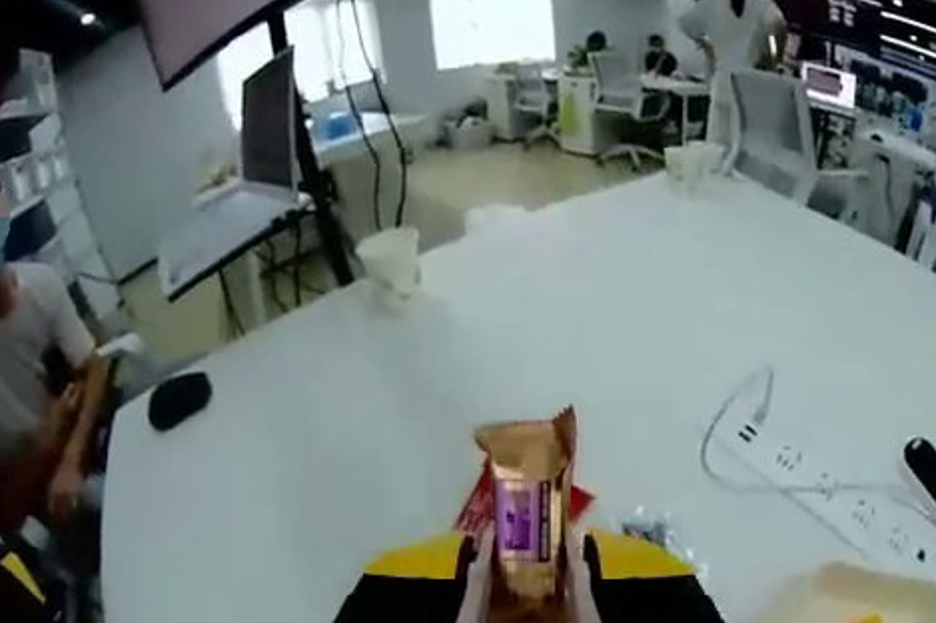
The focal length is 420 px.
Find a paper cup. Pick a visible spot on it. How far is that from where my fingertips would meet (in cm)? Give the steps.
Where the fingertips would meet: at (564, 511), depth ≈ 12.8 cm
Paper cup: at (388, 254), depth ≈ 44.3 cm
Ahead = object depth - fingertip depth = 44.3 - 12.8 = 31.5 cm
Right of the fingertips ≈ -16.7 cm
Down from the fingertips ≈ -14.8 cm
Total distance = √(ahead² + right² + down²) = √(31.5² + (-16.7)² + (-14.8)²) = 38.6 cm
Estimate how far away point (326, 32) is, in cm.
310.3
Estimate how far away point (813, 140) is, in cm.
109.5
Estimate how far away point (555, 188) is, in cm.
299.5
